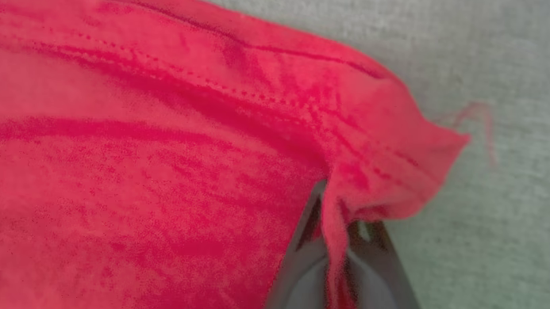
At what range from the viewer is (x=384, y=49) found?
0.347ft

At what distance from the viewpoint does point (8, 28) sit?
12.5cm

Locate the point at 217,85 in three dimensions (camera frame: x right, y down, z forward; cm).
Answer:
(-1.6, -1.9, 11.3)

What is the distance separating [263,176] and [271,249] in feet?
0.068

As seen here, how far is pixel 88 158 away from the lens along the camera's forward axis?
0.125m

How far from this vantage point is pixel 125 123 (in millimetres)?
122

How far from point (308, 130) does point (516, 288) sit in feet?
0.237

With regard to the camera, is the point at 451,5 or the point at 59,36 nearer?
the point at 451,5

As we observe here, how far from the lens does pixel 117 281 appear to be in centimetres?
11.7

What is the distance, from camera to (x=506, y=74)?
0.098m

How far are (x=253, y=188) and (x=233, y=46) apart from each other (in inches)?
1.60

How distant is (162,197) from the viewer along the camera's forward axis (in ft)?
0.390

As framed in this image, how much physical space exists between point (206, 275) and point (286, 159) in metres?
0.040

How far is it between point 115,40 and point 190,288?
0.075 m

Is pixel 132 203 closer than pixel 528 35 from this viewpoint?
No

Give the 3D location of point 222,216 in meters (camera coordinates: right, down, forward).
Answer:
(-0.015, 0.018, 0.114)

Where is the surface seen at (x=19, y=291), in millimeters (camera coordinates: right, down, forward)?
(-70, 38, 114)

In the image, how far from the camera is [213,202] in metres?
0.115

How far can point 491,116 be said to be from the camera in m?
0.099

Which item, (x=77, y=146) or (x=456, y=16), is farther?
(x=77, y=146)

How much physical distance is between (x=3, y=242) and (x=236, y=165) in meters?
0.071
